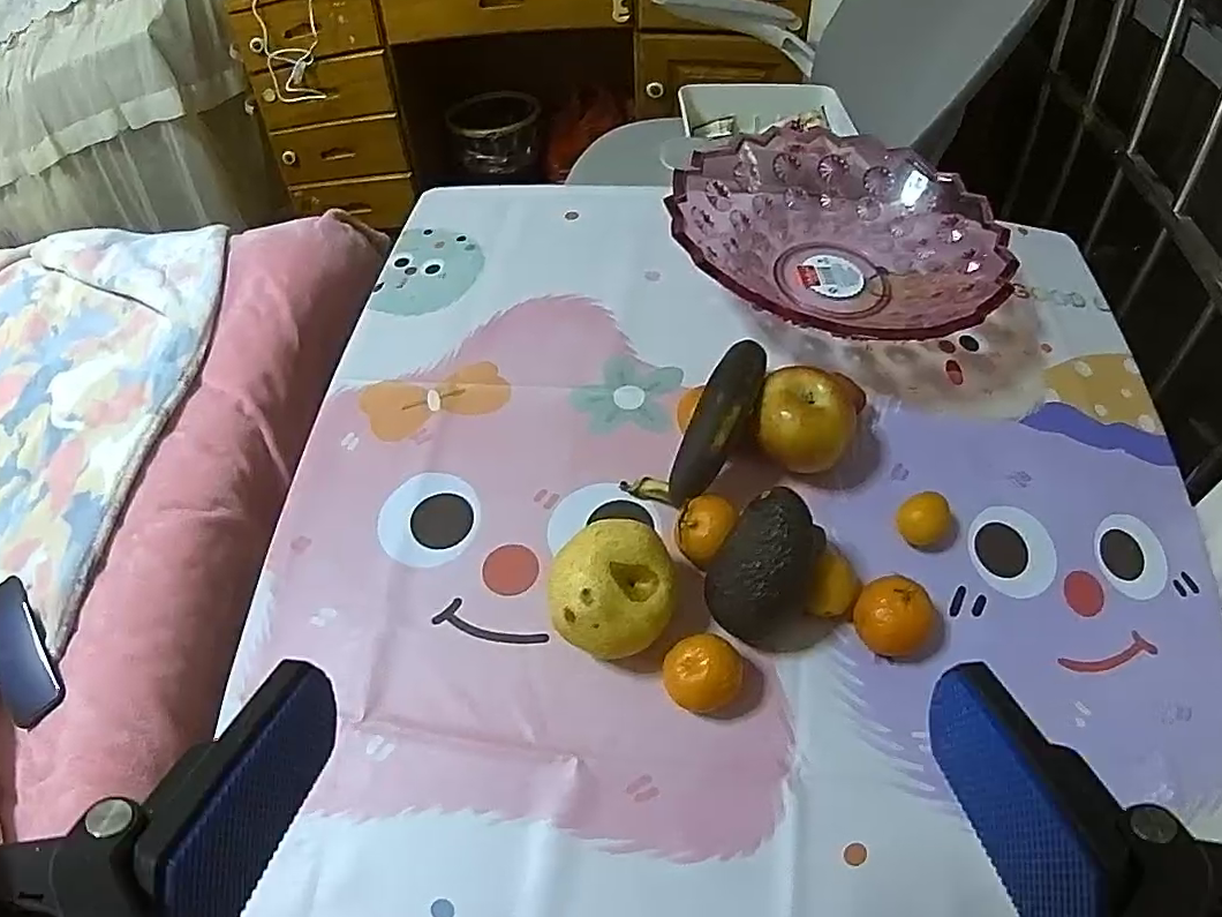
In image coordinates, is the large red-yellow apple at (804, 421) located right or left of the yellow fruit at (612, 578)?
Right
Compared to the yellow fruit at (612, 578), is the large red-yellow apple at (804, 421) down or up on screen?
Up
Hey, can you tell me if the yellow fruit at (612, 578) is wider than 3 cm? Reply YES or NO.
YES
